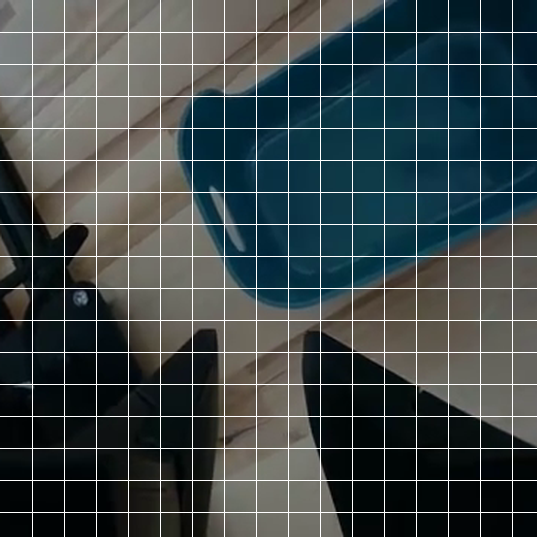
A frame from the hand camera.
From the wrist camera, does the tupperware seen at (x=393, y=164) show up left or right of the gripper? right
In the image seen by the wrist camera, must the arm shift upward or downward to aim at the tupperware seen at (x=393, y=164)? up
